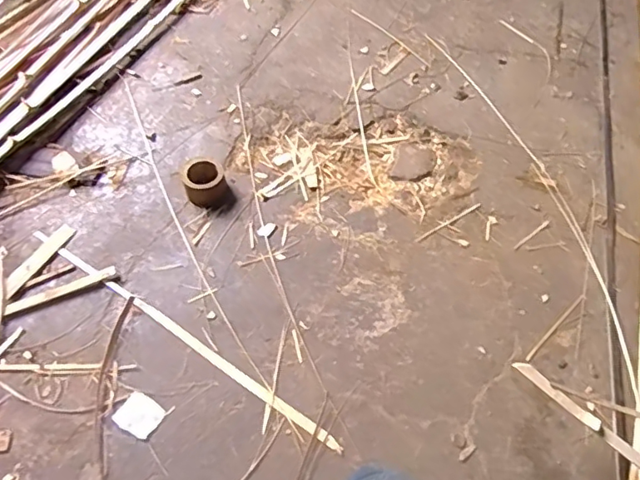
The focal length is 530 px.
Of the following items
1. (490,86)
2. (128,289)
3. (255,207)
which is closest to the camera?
(128,289)

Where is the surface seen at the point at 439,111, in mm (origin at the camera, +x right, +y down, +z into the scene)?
(278, -299, 1225)

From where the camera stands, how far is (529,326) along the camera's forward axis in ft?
3.153

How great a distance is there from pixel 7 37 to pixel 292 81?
63.0cm

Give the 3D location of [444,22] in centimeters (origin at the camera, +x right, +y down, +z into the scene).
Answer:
(32.9, -57.1, 137.7)

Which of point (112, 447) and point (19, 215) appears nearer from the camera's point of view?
point (112, 447)

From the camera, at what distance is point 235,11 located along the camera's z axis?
1389 millimetres

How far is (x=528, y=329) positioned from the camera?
3.142 ft

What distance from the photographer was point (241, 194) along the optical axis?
109.5 cm

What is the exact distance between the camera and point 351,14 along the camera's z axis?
1397 mm

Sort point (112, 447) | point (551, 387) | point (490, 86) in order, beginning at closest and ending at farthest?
1. point (551, 387)
2. point (112, 447)
3. point (490, 86)

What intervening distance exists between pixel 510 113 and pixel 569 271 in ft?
1.360

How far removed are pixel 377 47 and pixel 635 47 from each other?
0.678 meters

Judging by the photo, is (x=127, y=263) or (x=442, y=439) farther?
(x=127, y=263)

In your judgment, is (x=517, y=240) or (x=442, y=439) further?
(x=517, y=240)

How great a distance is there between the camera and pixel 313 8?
1.398 metres

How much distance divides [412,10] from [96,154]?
34.57 inches

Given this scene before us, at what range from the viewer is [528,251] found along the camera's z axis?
103.5 cm

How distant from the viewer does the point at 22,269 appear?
3.239 feet

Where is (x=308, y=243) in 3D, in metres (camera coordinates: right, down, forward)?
(-0.022, 0.005, 1.047)

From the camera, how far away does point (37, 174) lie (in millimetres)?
1096

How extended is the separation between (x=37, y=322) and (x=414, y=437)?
674 mm
